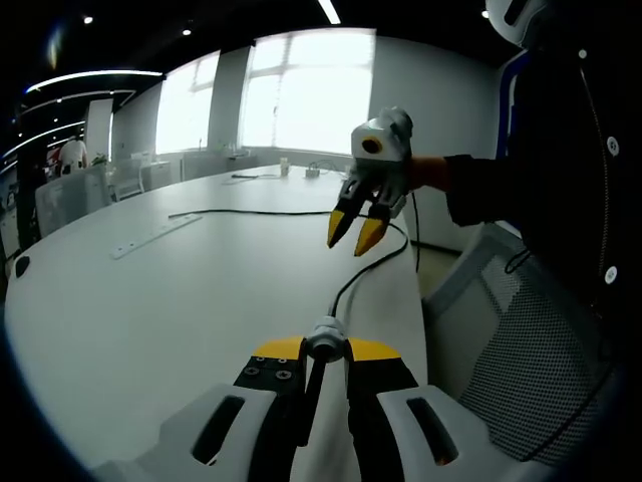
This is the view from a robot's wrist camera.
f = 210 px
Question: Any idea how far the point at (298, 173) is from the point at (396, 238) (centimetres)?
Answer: It's about 122.4 centimetres.

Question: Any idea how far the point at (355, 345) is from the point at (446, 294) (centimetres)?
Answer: It's about 25.7 centimetres.

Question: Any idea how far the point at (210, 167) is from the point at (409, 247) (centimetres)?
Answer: It's about 311.7 centimetres.

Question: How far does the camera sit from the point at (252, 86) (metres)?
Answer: About 2.310 metres from the camera.

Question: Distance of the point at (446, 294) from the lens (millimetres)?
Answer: Maybe 284 millimetres.

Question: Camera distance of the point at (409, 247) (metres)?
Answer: The depth is 0.516 metres.

